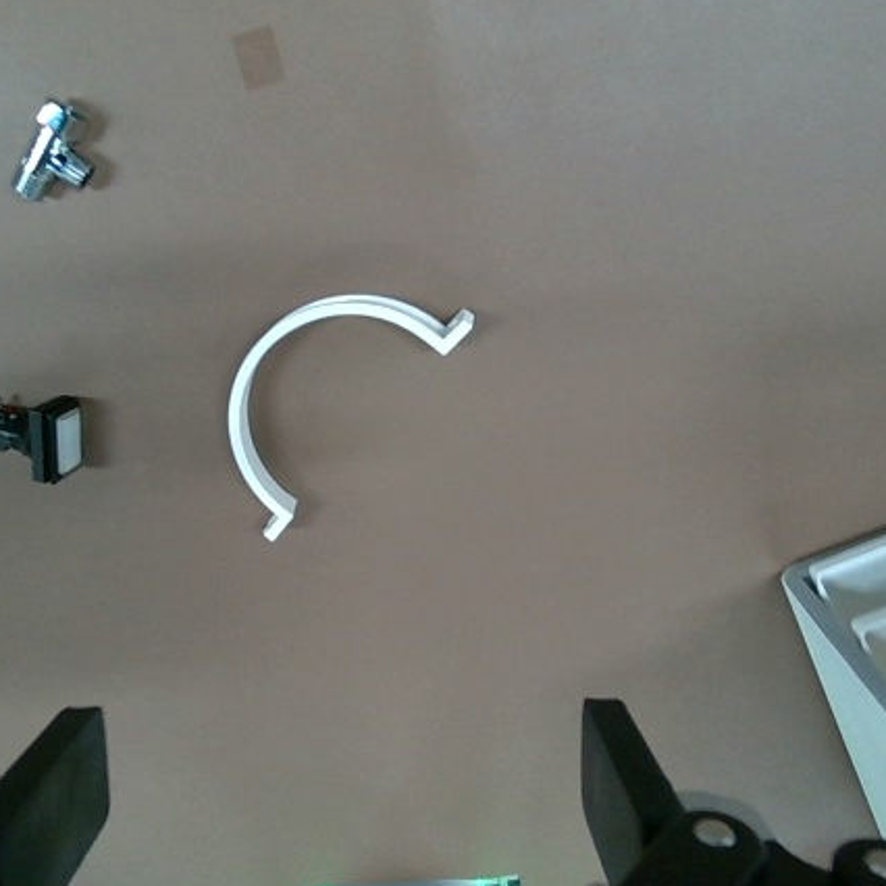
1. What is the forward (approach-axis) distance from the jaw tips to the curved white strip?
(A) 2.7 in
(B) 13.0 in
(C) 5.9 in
(B) 13.0 in
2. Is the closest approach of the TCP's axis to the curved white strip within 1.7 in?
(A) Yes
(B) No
(B) No
